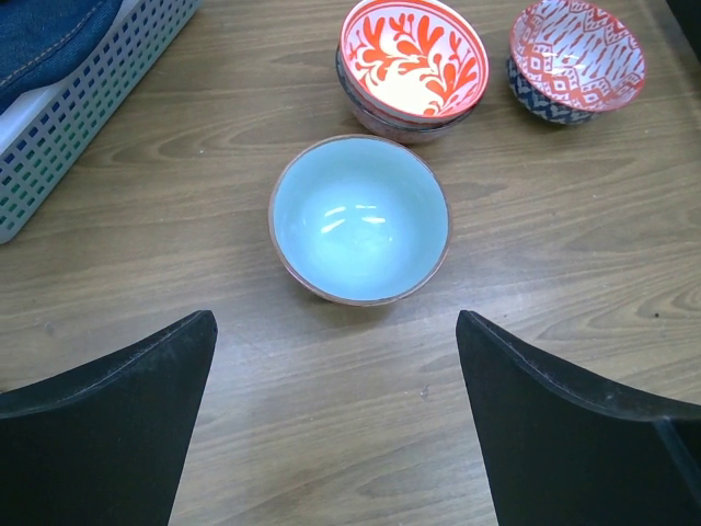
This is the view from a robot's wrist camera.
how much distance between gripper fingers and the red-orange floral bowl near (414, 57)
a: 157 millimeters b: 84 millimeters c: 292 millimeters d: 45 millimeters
c: 292 millimeters
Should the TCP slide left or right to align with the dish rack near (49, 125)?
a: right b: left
b: left
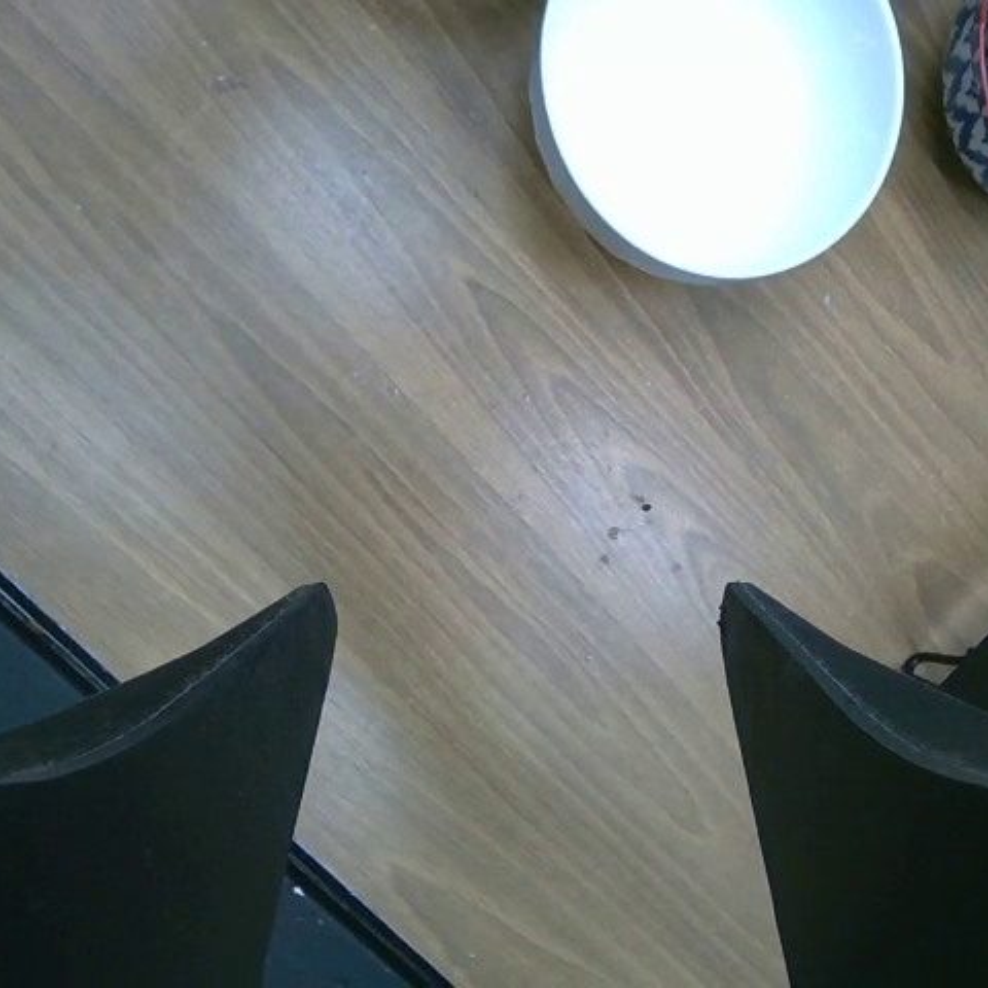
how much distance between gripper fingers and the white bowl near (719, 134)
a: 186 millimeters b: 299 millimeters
a: 186 millimeters
